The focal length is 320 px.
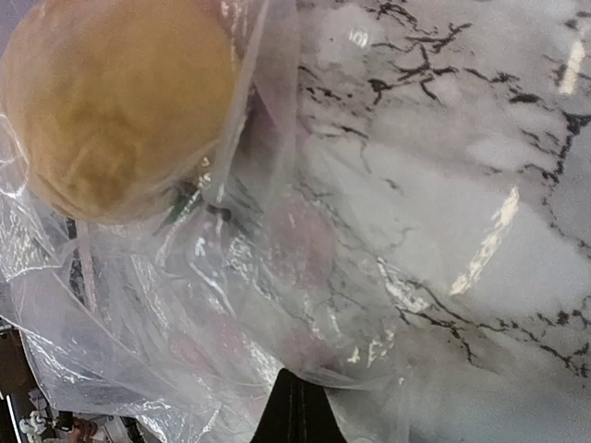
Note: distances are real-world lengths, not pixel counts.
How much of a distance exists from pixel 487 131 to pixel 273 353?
0.305 ft

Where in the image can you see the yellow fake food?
[115, 101]

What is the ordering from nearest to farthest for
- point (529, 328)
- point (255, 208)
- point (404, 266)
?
point (529, 328), point (404, 266), point (255, 208)

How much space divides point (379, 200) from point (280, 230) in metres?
0.03

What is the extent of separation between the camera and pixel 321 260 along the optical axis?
0.277 feet

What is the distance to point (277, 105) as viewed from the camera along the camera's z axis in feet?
0.28

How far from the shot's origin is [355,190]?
0.242ft

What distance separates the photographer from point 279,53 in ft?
0.26

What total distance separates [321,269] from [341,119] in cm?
3.9

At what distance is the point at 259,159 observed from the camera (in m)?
0.09

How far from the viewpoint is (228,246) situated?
4.42 inches

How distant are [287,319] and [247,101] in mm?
67

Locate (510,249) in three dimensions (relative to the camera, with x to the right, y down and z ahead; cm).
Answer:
(4.2, 0.6, 4.9)

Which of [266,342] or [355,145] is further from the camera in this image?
[266,342]

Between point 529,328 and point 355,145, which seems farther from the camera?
point 355,145

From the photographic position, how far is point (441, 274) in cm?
6.1

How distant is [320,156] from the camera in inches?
3.13

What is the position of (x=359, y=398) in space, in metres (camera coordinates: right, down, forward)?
(0.021, 0.051, 0.079)

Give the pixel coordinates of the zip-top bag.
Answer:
(185, 305)
